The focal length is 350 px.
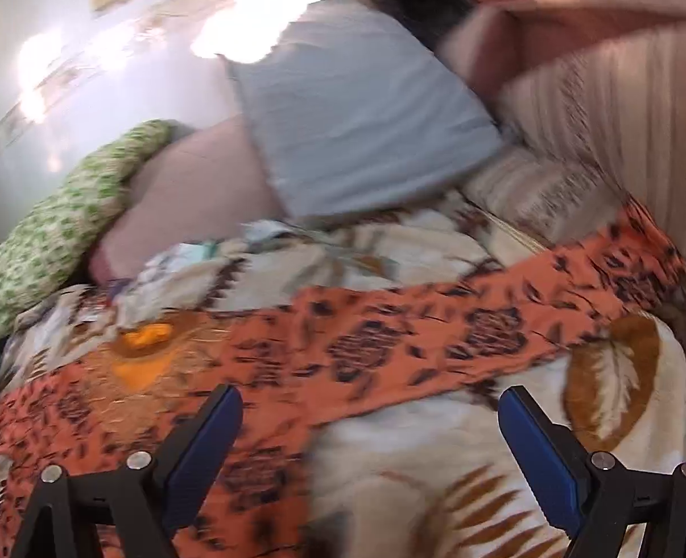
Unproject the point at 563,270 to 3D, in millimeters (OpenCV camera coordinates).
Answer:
(246, -10, 334)

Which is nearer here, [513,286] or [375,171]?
[513,286]

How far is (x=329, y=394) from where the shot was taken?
0.321 meters

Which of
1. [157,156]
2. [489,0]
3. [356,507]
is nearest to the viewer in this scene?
[356,507]

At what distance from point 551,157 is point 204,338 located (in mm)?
586

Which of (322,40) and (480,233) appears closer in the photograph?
(480,233)

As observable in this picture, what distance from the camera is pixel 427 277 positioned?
1.423 ft

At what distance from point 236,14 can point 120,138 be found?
0.409m

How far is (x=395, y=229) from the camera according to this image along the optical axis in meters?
0.493

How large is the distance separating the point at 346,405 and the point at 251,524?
14.0 cm

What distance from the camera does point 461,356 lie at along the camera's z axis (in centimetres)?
32.1

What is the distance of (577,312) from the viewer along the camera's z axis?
0.960 feet

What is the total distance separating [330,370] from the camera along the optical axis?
1.133 ft

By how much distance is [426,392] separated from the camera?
0.299 m

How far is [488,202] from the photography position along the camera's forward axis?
0.480 m

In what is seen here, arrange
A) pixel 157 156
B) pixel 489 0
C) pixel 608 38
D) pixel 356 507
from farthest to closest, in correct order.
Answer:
pixel 157 156, pixel 489 0, pixel 608 38, pixel 356 507

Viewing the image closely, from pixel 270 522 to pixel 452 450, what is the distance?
0.155 m

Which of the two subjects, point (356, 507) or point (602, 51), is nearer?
point (356, 507)

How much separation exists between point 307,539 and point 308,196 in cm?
41.6

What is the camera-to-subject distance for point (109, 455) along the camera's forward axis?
312 mm

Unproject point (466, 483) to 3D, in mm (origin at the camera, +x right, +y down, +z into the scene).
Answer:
(91, 155, 220)

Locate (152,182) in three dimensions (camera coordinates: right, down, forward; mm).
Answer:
(-394, -198, 625)

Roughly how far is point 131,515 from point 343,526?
0.726ft
